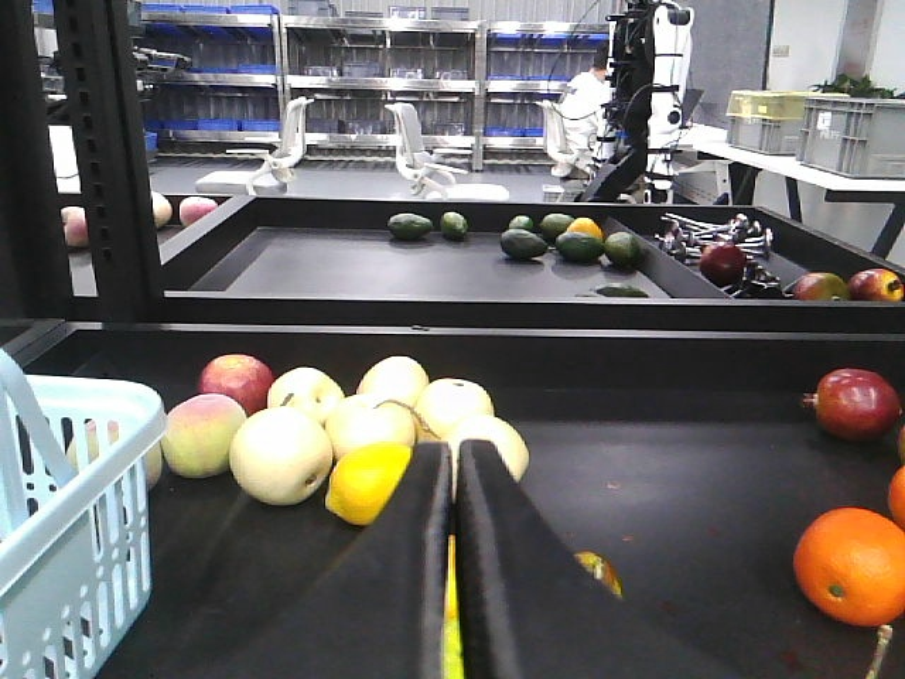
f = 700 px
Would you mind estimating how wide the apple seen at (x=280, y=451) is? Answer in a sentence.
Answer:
The real-world width of the apple seen at (x=280, y=451) is close to 7.9 centimetres.
